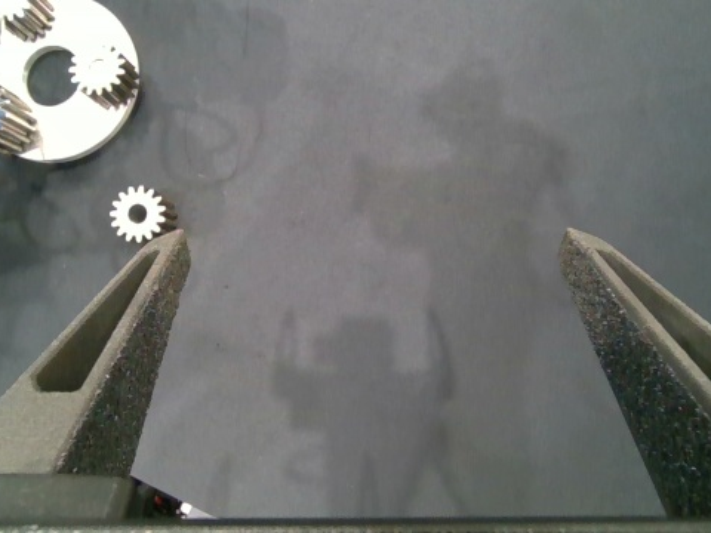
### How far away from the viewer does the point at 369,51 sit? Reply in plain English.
The camera is separated from the point at 369,51 by 380 mm.

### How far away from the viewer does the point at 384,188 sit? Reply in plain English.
The camera is separated from the point at 384,188 by 372 mm.

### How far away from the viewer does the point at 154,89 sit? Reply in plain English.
The camera is separated from the point at 154,89 by 378 mm.

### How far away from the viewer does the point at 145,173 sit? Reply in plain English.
The camera is separated from the point at 145,173 by 373 mm.

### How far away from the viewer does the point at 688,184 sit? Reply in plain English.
The camera is separated from the point at 688,184 by 371 mm.

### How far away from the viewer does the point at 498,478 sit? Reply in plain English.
The camera is separated from the point at 498,478 by 356 mm.

